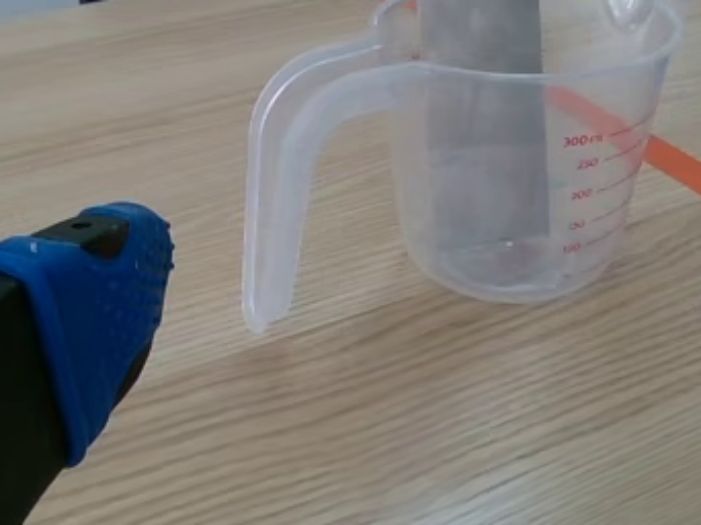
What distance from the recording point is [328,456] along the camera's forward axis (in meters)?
0.217

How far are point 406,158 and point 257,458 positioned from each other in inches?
3.86

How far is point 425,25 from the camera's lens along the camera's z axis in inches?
10.55

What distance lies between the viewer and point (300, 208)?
0.757 ft

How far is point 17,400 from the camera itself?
0.091 meters

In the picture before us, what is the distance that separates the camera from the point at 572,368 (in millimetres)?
240

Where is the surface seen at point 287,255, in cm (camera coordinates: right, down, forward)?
(-1.8, -0.2, 23.7)

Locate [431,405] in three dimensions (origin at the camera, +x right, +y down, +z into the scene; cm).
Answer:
(2.3, 4.1, 23.1)

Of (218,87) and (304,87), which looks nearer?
(304,87)

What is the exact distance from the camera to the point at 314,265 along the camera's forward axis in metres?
0.289

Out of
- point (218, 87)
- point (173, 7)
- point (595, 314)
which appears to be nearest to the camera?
point (595, 314)

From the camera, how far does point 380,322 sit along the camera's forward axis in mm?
262

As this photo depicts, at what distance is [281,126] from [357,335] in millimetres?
72

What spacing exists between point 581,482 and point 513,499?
0.061 ft

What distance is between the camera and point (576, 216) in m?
0.237

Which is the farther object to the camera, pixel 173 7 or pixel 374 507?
pixel 173 7

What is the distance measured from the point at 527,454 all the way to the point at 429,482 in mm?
28

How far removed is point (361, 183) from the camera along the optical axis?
1.099 feet

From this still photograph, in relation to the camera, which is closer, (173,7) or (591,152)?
(591,152)

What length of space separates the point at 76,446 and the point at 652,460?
0.159 metres

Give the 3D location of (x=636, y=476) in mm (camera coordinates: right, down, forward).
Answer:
(74, 55, 206)

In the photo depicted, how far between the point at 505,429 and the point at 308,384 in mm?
59

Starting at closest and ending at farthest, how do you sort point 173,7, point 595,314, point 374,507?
point 374,507 → point 595,314 → point 173,7
